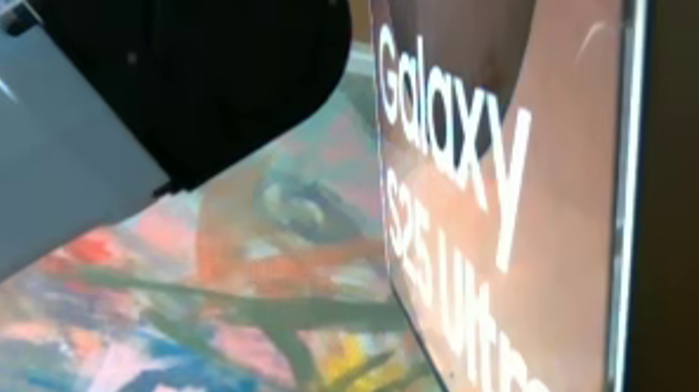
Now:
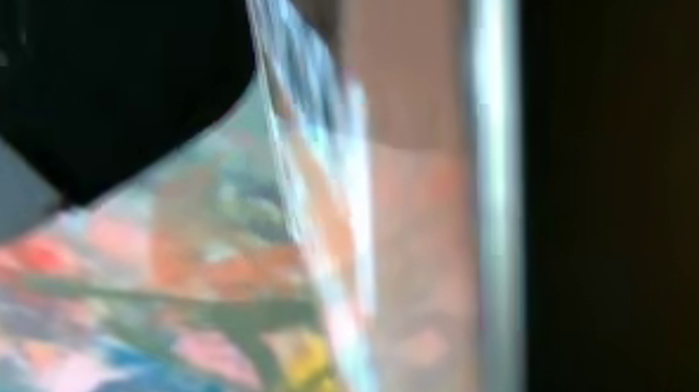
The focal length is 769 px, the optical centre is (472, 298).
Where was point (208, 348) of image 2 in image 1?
[246, 343]
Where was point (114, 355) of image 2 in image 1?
[154, 346]
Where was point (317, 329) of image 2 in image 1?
[352, 329]
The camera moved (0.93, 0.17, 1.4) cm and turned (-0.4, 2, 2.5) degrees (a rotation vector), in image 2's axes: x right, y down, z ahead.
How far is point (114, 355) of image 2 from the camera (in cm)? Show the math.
In image 1: (154, 346)
Lens distortion: small
Without the rotation = (154, 346) rotated by (0.4, -2, -2.5) degrees = (125, 356)
Parallax in x = 125 - 114 = 11 px
Pixels from centre = 125 - 472 = -347 px
Depth = (focal length · move right - pixels from centre · move ahead) / parallax = (769 · 0.93 - (-347) · 1.4) / 11 = (715.17 - (-485.8)) / 11 = 1200.97 / 11 = 109.2 cm
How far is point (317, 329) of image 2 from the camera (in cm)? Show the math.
In image 1: (352, 329)
Lens distortion: small
Without the rotation = (352, 329) rotated by (0.4, -2, -2.5) degrees = (326, 330)
Parallax in x = 326 - 317 = 9 px, too small to triangulate
Depth by eye ≈ 113.0 cm
